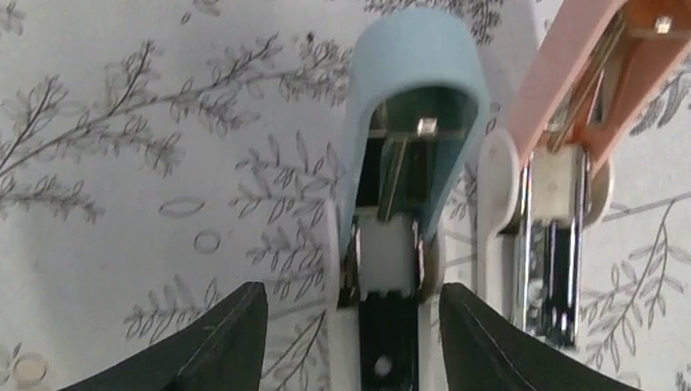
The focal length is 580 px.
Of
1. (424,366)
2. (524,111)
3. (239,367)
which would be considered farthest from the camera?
(424,366)

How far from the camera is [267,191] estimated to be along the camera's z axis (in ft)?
0.511

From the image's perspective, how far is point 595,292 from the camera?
0.164m

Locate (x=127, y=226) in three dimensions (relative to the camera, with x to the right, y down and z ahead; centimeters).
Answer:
(-5.7, 0.8, 15.2)

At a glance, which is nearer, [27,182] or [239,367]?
[239,367]

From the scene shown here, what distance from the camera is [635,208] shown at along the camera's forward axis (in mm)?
166

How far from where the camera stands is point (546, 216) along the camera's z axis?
14.4cm

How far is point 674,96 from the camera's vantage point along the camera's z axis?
0.169 m

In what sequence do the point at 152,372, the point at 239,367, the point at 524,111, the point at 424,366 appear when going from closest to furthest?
the point at 152,372 < the point at 239,367 < the point at 524,111 < the point at 424,366

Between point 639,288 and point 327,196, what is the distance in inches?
3.78

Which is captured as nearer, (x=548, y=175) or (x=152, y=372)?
(x=152, y=372)

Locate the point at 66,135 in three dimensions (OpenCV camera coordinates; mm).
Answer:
(-73, -16, 152)

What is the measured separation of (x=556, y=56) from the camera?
118 mm

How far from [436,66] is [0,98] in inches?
4.71

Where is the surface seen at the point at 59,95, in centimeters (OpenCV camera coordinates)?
(-7.4, -2.6, 15.2)

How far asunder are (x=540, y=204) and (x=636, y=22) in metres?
0.052

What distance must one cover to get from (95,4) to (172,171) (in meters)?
0.048

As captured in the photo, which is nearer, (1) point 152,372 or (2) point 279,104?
(1) point 152,372

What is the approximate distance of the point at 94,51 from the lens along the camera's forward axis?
153 millimetres

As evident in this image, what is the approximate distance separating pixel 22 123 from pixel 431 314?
0.119 m

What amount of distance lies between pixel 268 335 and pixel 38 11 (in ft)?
0.342

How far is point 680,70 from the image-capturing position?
170 millimetres

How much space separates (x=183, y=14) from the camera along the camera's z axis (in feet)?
0.512
